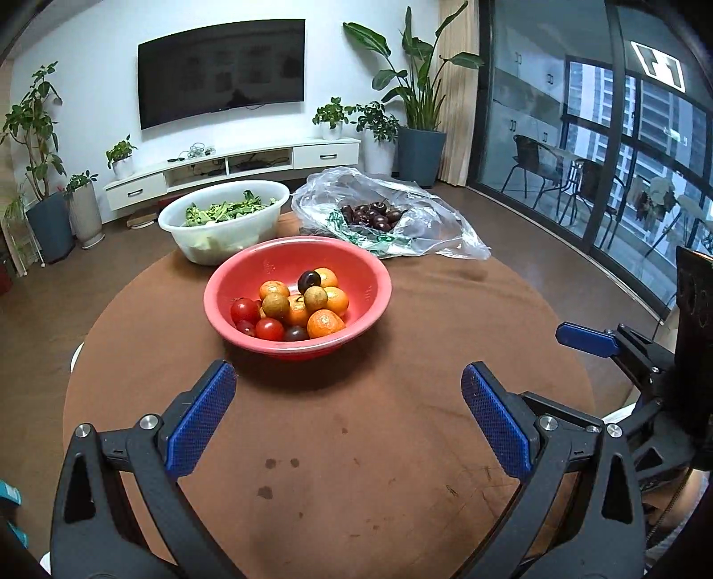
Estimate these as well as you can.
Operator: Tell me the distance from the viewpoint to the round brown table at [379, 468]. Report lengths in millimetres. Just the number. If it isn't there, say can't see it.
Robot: 184
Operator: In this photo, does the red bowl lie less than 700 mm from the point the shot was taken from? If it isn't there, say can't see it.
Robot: Yes.
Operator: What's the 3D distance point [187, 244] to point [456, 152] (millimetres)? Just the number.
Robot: 2627
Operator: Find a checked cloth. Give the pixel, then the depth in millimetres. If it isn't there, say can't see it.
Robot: can't see it
